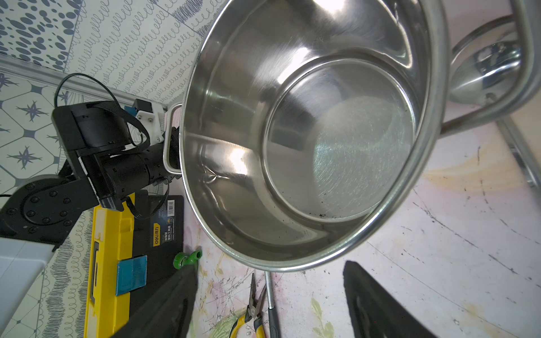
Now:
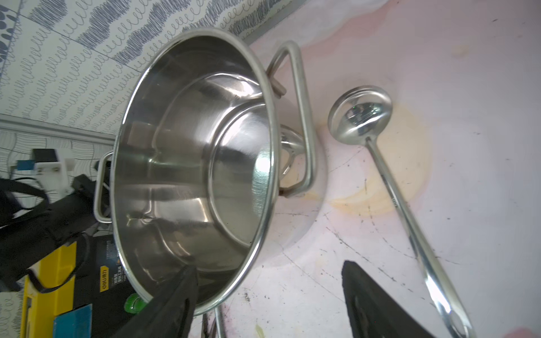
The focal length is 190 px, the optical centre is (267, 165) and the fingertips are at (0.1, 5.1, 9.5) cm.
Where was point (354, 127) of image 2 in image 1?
[479, 76]
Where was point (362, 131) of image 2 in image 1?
[488, 82]
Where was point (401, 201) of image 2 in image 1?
[539, 177]
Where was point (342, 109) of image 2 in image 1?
[468, 51]
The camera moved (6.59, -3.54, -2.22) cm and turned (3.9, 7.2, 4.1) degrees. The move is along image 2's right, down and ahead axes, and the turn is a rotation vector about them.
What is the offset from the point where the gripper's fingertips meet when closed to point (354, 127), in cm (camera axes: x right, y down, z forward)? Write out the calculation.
Match in image 1: (479, 76)
Lens distortion: small
Corrected for the turn = (479, 76) rotated by (-3.9, -7.2, -4.1) degrees = (422, 88)
Shift in x = 422 - 354 = 68 px
Pixels from centre = 422 - 267 = 155 px
Depth = (focal length * move right - pixels from centre * move ahead) / shift = (190 * 6.59 - 155 * (-2.22)) / 68 = (1252.1 - (-344.1)) / 68 = 1596.2 / 68 = 23.5 cm
Right of the camera ≈ 10.7 cm
Down from the camera ≈ -4.3 cm
From the fingertips = (right, down, depth) - fingertips = (10.7, -4.3, 23.5) - (0.1, 5.1, 9.5) = (10.6, -9.4, 14.0) cm
Is that point where the fingertips would close? no
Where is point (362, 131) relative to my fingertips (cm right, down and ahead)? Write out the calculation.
Match in image 1: (488, 82)
Lens distortion: small
Corrected for the turn = (488, 82) rotated by (-3.9, -7.2, -4.1) degrees = (429, 93)
Shift in x = 429 - 362 = 67 px
Pixels from centre = 429 - 267 = 162 px
Depth = (focal length * move right - pixels from centre * move ahead) / shift = (190 * 6.59 - 162 * (-2.22)) / 67 = (1252.1 - (-359.64)) / 67 = 1611.74 / 67 = 24.1 cm
Right of the camera ≈ 12.1 cm
Down from the camera ≈ -4.0 cm
From the fingertips = (right, down, depth) - fingertips = (12.1, -4.0, 24.1) - (0.1, 5.1, 9.5) = (12.0, -9.1, 14.6) cm
Is that point where the fingertips would close? no
